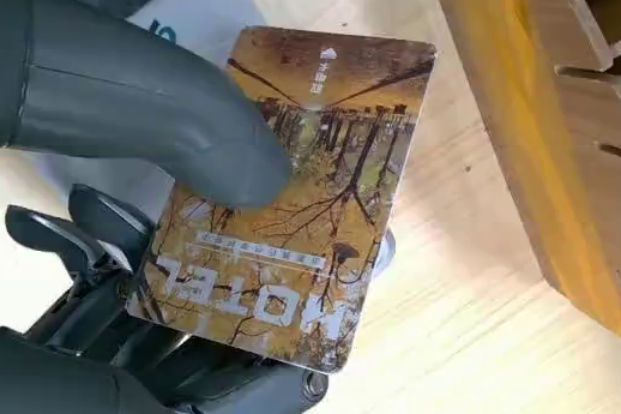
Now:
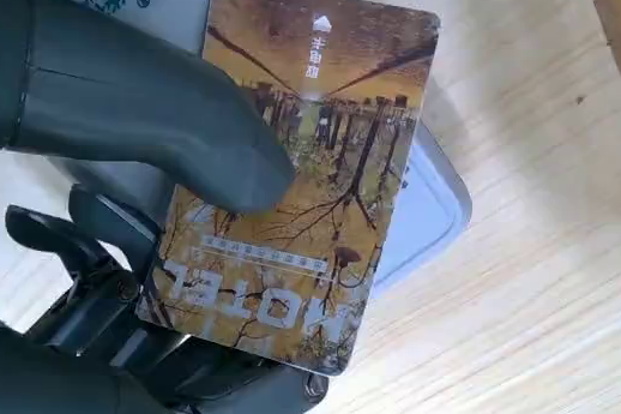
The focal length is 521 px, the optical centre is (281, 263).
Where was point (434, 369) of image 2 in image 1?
[366, 394]
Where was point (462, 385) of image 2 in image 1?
[389, 408]
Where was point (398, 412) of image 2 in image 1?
out of view
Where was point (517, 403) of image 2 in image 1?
out of view
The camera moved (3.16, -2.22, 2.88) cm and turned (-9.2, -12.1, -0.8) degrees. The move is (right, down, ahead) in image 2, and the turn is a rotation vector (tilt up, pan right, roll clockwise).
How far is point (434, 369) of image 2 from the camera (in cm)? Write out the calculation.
Match in image 1: (366, 394)
Lens distortion: small
Corrected for the turn = (366, 394) rotated by (9.2, 12.1, 0.8) degrees = (480, 314)
Shift in y = 314 - 369 = -55 px
Pixels from centre = 314 - 263 = 51 px
Depth = (focal length * move down - pixels from centre * move ahead) / shift = (521 * (-2.22) - 51 * 2.88) / (-55) = (-1156.62 - 146.88) / (-55) = -1303.5 / (-55) = 23.7 cm
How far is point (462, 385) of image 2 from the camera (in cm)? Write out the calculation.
Match in image 1: (389, 408)
Lens distortion: small
Corrected for the turn = (389, 408) rotated by (9.2, 12.1, 0.8) degrees = (504, 330)
Shift in y = 330 - 385 = -55 px
Pixels from centre = 330 - 263 = 67 px
Depth = (focal length * move down - pixels from centre * move ahead) / shift = (521 * (-2.22) - 67 * 2.88) / (-55) = (-1156.62 - 192.96) / (-55) = -1349.58 / (-55) = 24.5 cm
